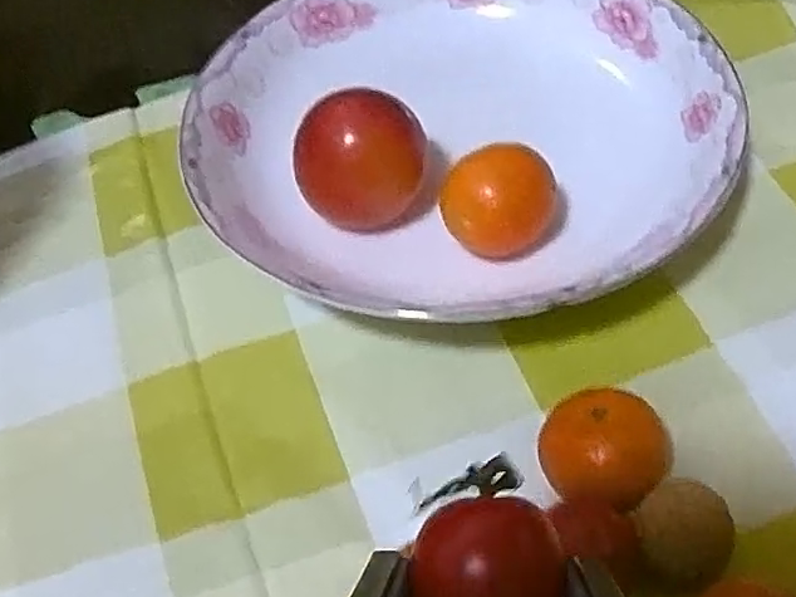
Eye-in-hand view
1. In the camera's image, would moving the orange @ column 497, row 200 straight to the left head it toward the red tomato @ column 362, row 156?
Yes
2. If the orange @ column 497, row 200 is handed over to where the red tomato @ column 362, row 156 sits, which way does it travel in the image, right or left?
Left
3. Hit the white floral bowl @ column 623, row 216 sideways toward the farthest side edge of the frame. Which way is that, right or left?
Left
